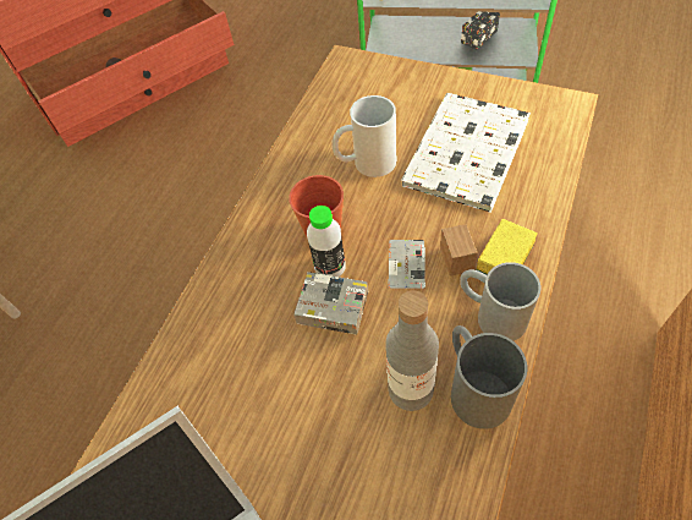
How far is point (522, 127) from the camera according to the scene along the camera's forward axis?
1012 millimetres

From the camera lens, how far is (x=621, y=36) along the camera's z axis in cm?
226.8

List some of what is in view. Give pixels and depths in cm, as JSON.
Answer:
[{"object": "card", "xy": [406, 264], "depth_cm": 89.5}, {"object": "mug", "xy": [371, 140], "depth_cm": 92.5}, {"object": "bottle", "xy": [412, 354], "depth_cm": 64.5}]

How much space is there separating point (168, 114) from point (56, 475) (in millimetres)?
1295

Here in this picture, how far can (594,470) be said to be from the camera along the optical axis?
4.650 ft

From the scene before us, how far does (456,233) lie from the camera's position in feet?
2.83

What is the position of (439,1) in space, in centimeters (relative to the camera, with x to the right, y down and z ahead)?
(28.3, -78.0, 178.7)

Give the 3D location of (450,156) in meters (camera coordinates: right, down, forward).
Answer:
(0.175, -0.174, 0.990)

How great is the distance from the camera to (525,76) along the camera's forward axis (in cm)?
217.1

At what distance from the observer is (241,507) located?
2.290ft

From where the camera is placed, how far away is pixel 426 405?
0.77m

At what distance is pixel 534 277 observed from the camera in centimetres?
75.9

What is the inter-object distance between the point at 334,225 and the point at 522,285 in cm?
26.7

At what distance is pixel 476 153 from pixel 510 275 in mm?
277
